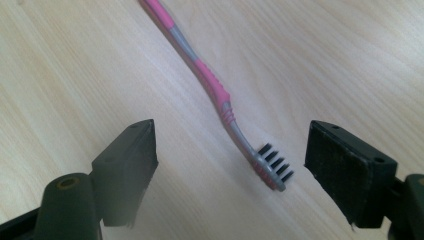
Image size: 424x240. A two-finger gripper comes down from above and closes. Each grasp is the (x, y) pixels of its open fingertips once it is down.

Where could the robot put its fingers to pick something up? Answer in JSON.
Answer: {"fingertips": [[209, 129], [249, 99]]}

